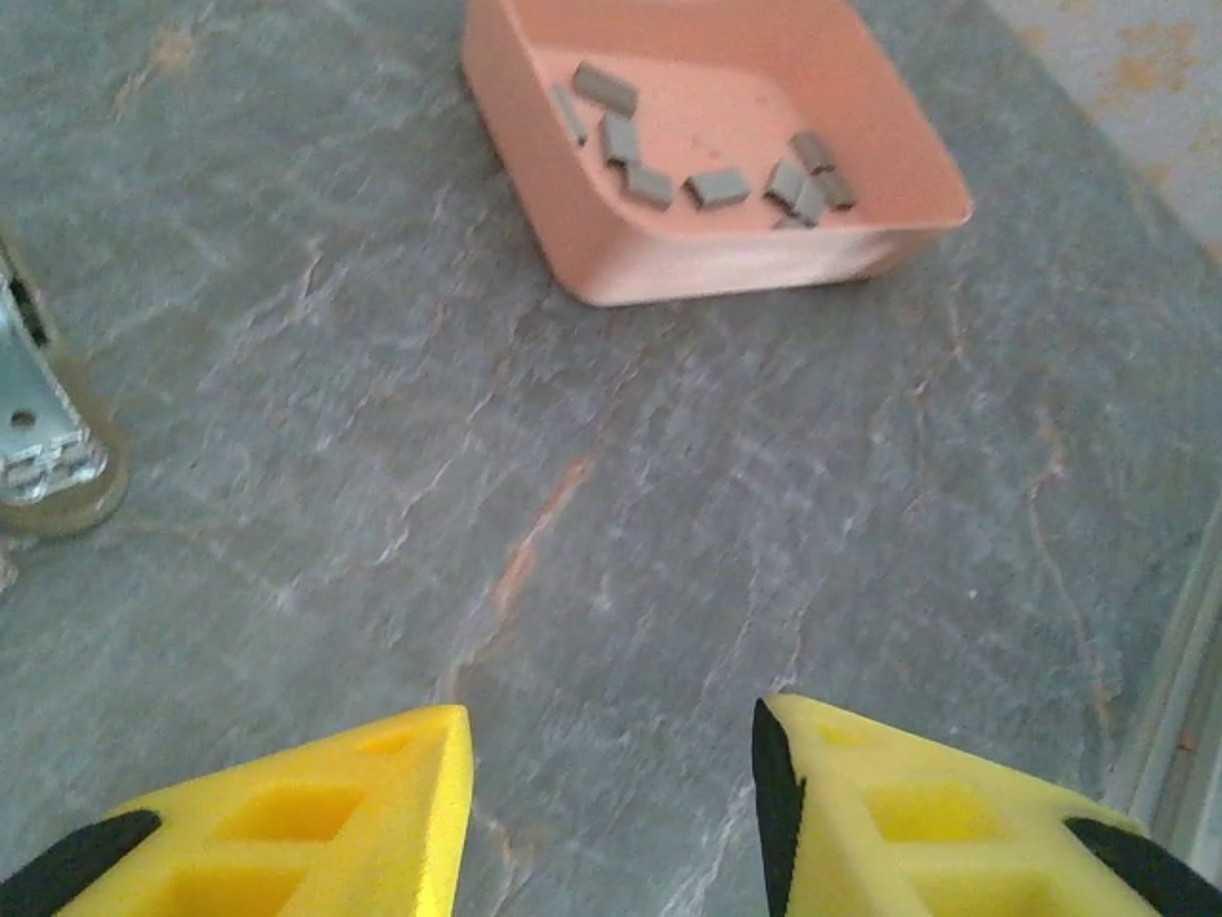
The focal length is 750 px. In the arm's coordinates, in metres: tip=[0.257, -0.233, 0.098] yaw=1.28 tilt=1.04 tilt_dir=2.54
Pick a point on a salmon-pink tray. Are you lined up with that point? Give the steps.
Salmon-pink tray: pixel (764, 270)
Going straight down, the gripper lands at: (431, 797)
Offset right in the image ≈ 0.091 m
Offset up in the image ≈ 0.168 m
Image right, in the arm's axes = (cos(yaw), sin(yaw)) = (cos(1.28), sin(1.28)) = (0.287, 0.958)
Image up, in the arm's axes = (-sin(yaw), cos(yaw)) = (-0.958, 0.287)
Move = offset right · image right + offset up · image up = 0.091 · (0.287, 0.958) + 0.168 · (-0.958, 0.287) = (-0.135, 0.135) m
New position = tip + move = (0.257, -0.233) + (-0.135, 0.135) = (0.122, -0.098) m
Length of the move = √((-0.135)² + 0.135²) = 0.191 m
Lined up (within 0.02 m)? 0.191 ≥ 0.02, so no
